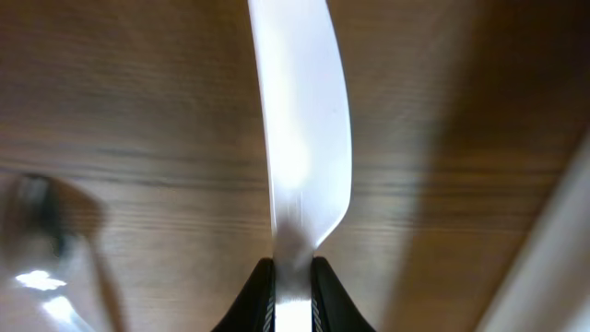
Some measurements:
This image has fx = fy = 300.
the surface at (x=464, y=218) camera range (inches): 5.2
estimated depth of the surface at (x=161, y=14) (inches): 3.4
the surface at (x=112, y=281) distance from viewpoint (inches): 5.2
